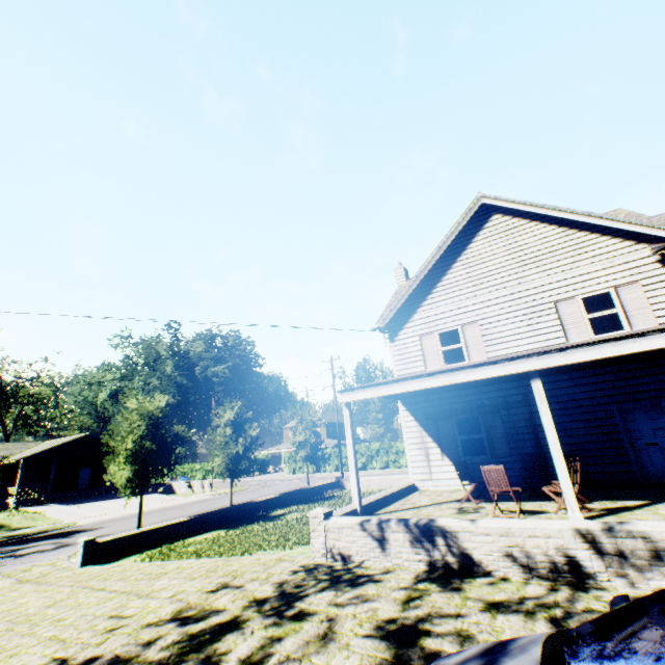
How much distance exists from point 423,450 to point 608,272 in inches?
358

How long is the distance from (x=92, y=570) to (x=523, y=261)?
18777mm

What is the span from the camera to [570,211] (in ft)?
39.3

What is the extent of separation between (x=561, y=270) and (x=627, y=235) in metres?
2.15

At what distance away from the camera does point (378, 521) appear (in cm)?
711

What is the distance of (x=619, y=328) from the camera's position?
42.2 feet

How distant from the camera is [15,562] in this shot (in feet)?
46.4

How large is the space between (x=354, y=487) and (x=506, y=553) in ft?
13.9

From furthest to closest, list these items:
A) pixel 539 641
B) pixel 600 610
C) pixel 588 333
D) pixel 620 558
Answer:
pixel 588 333 → pixel 620 558 → pixel 600 610 → pixel 539 641

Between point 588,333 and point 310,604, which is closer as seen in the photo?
point 310,604

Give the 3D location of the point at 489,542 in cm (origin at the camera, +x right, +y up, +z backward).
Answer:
(283, -378, -598)

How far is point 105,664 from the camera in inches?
170

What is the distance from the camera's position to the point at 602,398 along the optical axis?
35.1 feet

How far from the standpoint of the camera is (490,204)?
1368cm

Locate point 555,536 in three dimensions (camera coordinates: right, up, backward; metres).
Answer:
(3.71, -3.40, -5.53)

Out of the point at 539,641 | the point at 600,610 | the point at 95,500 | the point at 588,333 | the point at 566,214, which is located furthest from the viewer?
the point at 95,500

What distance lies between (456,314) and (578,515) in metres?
8.36

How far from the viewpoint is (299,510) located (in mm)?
19422

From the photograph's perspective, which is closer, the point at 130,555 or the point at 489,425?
the point at 489,425

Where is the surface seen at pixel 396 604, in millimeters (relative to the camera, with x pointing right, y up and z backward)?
(989, -4207, -5148)

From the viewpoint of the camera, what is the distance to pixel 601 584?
5.12 metres

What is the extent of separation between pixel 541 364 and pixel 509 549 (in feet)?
12.6

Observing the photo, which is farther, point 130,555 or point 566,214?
point 130,555
